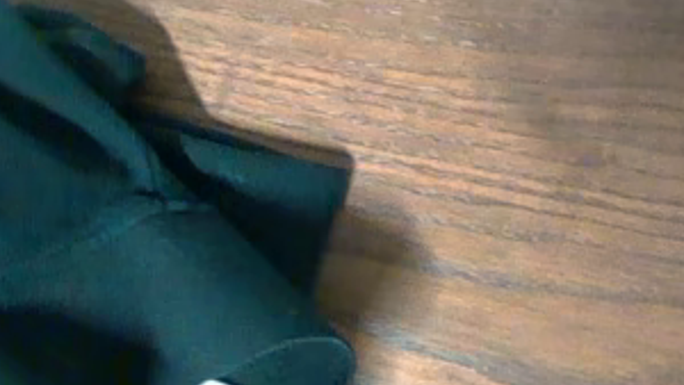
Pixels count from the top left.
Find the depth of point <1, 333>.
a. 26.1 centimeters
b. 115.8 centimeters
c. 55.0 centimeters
a. 26.1 centimeters
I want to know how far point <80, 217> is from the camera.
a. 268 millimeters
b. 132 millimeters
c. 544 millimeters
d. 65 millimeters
a. 268 millimeters
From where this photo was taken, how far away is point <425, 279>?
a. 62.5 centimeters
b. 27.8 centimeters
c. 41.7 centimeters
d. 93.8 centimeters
b. 27.8 centimeters
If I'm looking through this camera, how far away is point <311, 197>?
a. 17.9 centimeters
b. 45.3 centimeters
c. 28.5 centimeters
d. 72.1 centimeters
c. 28.5 centimeters
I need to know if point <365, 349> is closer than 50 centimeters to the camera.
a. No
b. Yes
b. Yes
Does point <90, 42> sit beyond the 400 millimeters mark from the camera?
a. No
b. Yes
a. No
